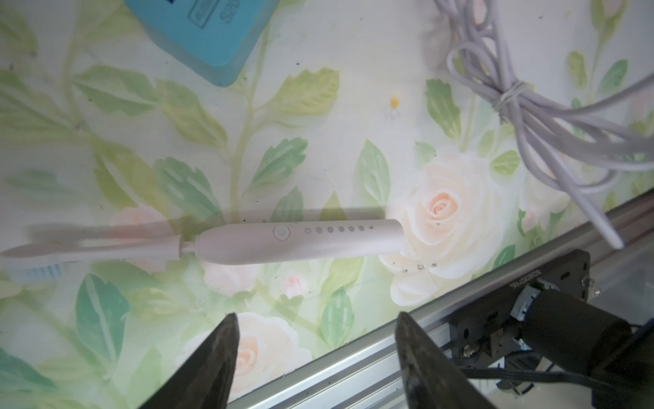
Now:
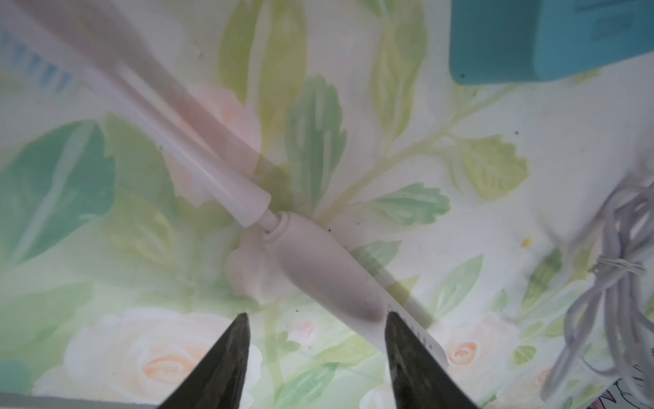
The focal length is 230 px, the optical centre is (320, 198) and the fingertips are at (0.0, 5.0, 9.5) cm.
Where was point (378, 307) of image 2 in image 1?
[294, 237]
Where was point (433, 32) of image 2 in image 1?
[188, 82]
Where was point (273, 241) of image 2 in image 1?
[201, 255]
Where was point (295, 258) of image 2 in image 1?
[218, 251]
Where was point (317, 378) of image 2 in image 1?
[339, 307]
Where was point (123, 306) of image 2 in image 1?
[179, 347]
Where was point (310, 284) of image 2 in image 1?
[248, 259]
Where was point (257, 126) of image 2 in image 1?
[153, 209]
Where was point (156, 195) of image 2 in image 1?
[142, 281]
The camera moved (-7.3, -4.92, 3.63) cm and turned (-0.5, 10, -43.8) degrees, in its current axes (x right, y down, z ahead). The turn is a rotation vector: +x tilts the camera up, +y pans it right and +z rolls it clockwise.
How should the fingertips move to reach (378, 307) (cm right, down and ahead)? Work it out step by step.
In image 1: (294, 237)
Lens distortion: small
Without the rotation = (294, 237) rotated by (0.5, -10, 43.8) degrees = (236, 192)
Shift in x = 236 - 378 = -142 px
Pixels from centre = 236 - 320 = -84 px
Depth = (focal length × move right - pixels from centre × move ahead) / shift = (230 × (-7.3) - (-84) × 3.63) / (-142) = (-1679 - (-304.92)) / (-142) = -1374.08 / (-142) = 9.7 cm
Right of the camera ≈ 2.5 cm
Down from the camera ≈ 4.3 cm
Offset = (right, down, depth) - fingertips = (2.5, 4.3, 9.7) - (0.0, 5.0, 9.5) = (2.5, -0.7, 0.2) cm
Would the fingertips close on that exact spot? maybe
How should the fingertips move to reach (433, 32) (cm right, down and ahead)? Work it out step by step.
In image 1: (188, 82)
Lens distortion: small
Without the rotation = (188, 82) rotated by (0.5, -10, 43.8) degrees = (267, -9)
Shift in x = 267 - 433 = -166 px
Pixels from centre = 267 - 320 = -53 px
Depth = (focal length × move right - pixels from centre × move ahead) / shift = (230 × (-7.3) - (-53) × 3.63) / (-166) = (-1679 - (-192.39)) / (-166) = -1486.61 / (-166) = 9.0 cm
Right of the camera ≈ 4.5 cm
Down from the camera ≈ -6.1 cm
Offset = (right, down, depth) - fingertips = (4.5, -6.1, 9.0) - (0.0, 5.0, 9.5) = (4.5, -11.1, -0.5) cm
Would the fingertips close on that exact spot? no
